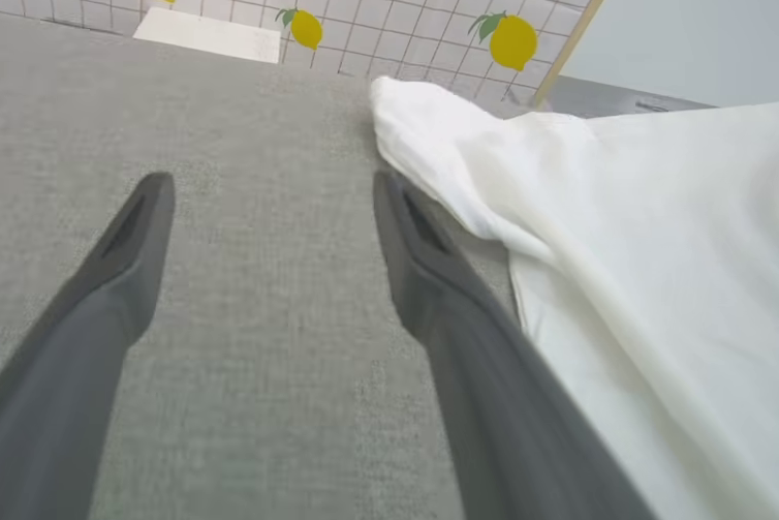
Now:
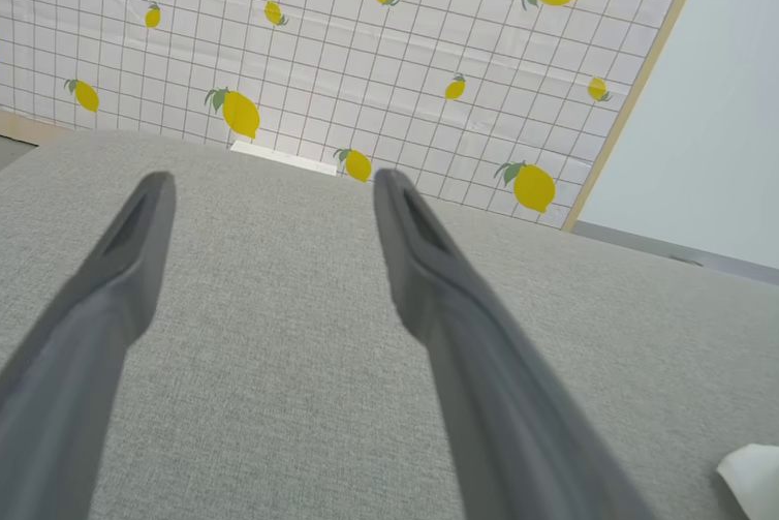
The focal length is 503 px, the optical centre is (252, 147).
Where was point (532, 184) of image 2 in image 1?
[511, 39]
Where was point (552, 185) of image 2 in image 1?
[534, 38]
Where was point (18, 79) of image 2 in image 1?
out of view
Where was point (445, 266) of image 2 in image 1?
on the gripper
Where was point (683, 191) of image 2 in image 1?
[664, 34]
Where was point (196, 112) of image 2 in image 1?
out of view
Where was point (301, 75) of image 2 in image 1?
out of view
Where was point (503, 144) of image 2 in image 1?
out of view
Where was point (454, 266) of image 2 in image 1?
on the gripper
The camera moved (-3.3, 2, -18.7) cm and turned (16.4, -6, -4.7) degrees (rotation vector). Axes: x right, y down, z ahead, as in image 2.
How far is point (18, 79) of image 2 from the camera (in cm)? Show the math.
Same point in image 1: out of view, so can't triangulate
Depth ≈ 111.4 cm
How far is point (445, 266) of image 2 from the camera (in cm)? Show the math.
Same point in image 1: it moves with the camera, so can't triangulate
Depth ≈ 7.8 cm
